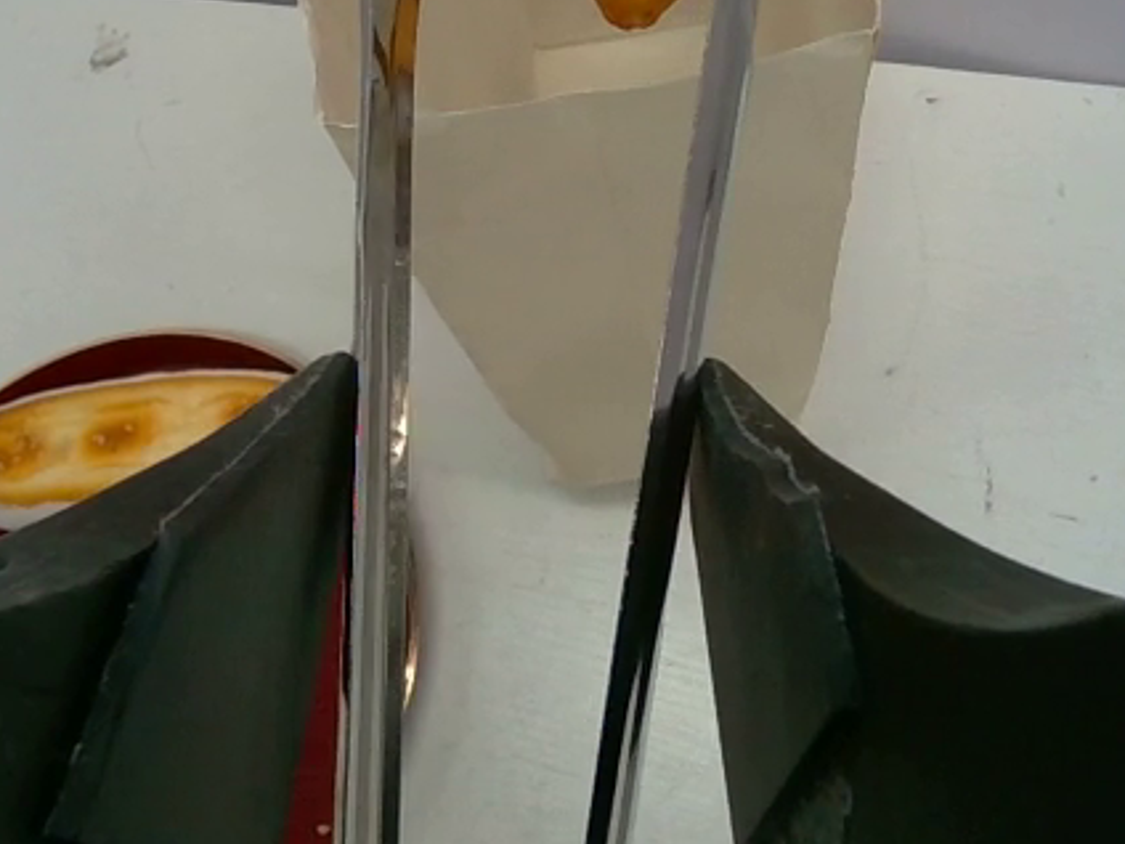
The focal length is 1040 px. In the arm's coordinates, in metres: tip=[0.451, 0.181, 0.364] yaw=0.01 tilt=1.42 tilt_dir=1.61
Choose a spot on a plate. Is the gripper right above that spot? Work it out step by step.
Plate: at (179, 349)
Going straight down, the gripper lands at: (695, 708)
Offset right in the picture ≈ -0.251 m
Offset up in the picture ≈ 0.172 m
Picture right, in the arm's axes = (cos(yaw), sin(yaw)) = (cos(0.01), sin(0.01)) = (1.000, 0.010)
Picture up, in the arm's axes = (-sin(yaw), cos(yaw)) = (-0.010, 1.000)
Move = offset right × picture right + offset up × picture up = -0.251 × (1.000, 0.010) + 0.172 × (-0.010, 1.000) = (-0.253, 0.169) m
Target = tip + move = (0.451, 0.181) + (-0.253, 0.169) = (0.198, 0.350) m
Distance to move = √((-0.253)² + 0.169²) = 0.304 m
Lined up (within 0.02 m)? 0.304 ≥ 0.02, so no
